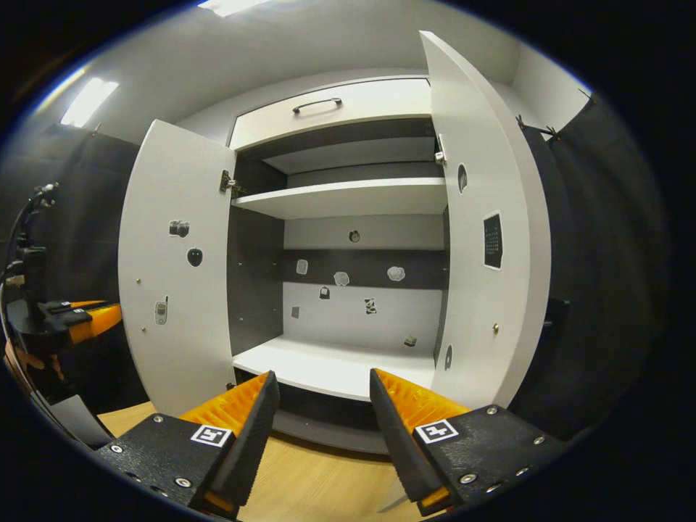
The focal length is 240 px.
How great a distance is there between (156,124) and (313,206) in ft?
1.524

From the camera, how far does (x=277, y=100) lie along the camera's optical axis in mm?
463

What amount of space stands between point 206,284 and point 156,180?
294mm

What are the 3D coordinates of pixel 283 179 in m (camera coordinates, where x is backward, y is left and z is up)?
(-0.713, 0.212, 0.315)

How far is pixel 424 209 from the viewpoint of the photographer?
0.540 metres

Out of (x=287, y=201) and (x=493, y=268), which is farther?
(x=287, y=201)

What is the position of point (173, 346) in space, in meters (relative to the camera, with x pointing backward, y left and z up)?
(-0.364, 0.375, -0.212)

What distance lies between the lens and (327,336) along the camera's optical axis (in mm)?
745

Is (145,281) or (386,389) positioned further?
(145,281)

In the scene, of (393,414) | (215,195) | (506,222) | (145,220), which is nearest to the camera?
(393,414)

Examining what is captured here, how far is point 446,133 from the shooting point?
10.74 inches

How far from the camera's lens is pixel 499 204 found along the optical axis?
0.132 metres

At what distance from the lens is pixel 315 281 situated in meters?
0.757

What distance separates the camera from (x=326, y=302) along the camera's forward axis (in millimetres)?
747

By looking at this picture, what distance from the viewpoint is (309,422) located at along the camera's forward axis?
0.515 m

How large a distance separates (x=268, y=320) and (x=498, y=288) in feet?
2.320

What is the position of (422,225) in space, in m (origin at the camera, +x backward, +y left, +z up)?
(-0.658, -0.224, 0.119)

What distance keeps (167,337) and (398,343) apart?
25.25 inches

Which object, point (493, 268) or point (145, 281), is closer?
point (493, 268)

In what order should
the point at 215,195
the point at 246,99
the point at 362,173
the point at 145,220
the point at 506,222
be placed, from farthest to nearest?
the point at 246,99 → the point at 362,173 → the point at 215,195 → the point at 145,220 → the point at 506,222

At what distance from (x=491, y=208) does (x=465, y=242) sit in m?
0.111

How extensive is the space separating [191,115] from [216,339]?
210.1 centimetres

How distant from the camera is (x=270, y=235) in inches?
27.22
